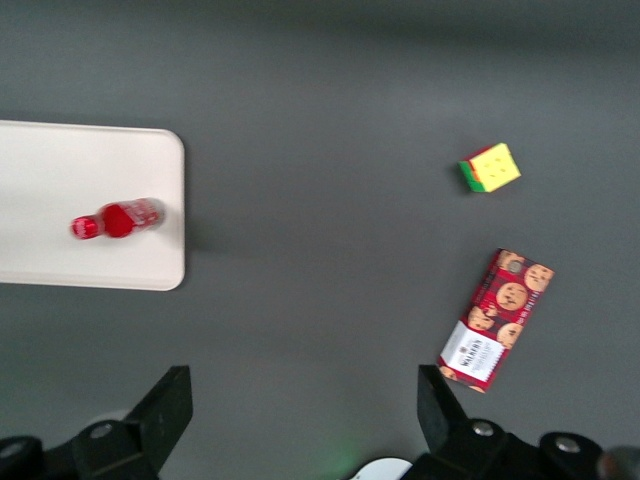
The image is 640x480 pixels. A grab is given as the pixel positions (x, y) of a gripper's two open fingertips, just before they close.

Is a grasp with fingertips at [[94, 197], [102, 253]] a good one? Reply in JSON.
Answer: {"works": true}

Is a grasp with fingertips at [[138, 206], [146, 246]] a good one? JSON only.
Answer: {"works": false, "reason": "slips"}

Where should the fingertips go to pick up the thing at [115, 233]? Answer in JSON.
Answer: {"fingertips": [[97, 198], [102, 253]]}

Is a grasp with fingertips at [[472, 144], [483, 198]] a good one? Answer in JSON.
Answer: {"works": true}

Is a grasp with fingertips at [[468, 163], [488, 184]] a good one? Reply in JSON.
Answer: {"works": false, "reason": "too_narrow"}

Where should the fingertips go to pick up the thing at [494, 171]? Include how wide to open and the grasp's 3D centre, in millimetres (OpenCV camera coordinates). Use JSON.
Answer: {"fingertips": [[470, 148], [494, 191]], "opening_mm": 80, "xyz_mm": [252, -112, 612]}

